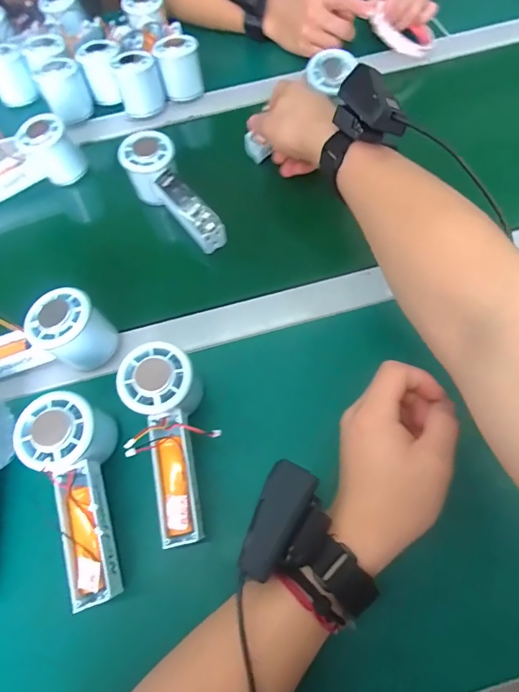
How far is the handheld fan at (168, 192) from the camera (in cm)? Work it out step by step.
Edges: (133, 133), (209, 254)
Physical size: about 15.5 cm
Size in pixels = sqrt((209 - 133)^2 + (254 - 133)^2) = 143 px
Focal length: about 410 px
Distance from the camera = focal length * physical size / size in pixels = 410 * 15.5 / 143 = 44.4 cm
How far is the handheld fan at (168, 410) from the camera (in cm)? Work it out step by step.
Edges: (146, 343), (202, 539)
Physical size: about 16.5 cm
Size in pixels = sqrt((202 - 146)^2 + (539 - 343)^2) = 204 px
Distance from the camera = focal length * physical size / size in pixels = 410 * 16.5 / 204 = 33.2 cm
